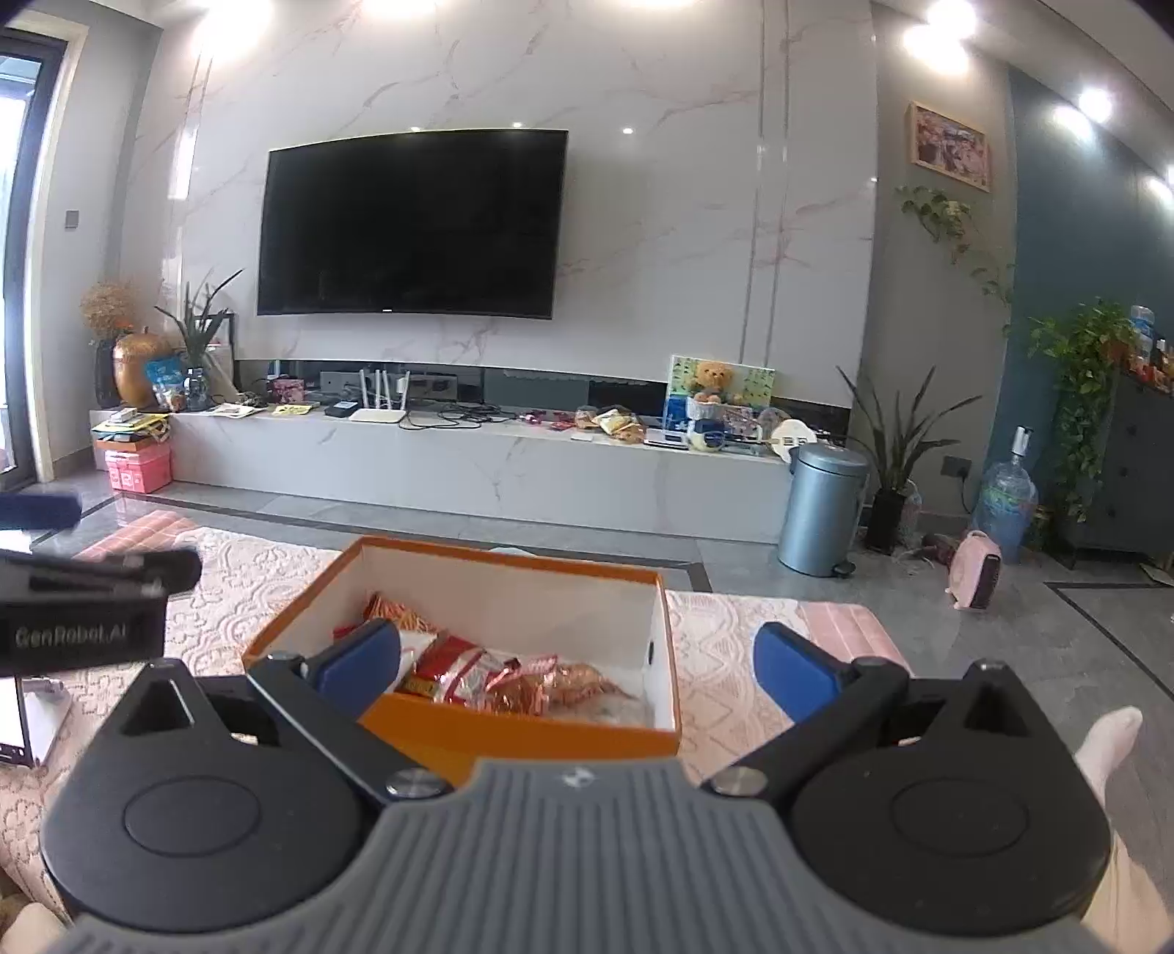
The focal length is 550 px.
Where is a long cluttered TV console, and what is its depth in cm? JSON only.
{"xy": [478, 456], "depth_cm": 181.2}
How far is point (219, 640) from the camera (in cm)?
47.7
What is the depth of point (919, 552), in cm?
184.4
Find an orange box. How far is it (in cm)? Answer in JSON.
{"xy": [529, 734], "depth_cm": 29.7}
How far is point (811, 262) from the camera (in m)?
1.762
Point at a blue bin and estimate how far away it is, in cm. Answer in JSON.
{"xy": [819, 507], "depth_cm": 160.5}
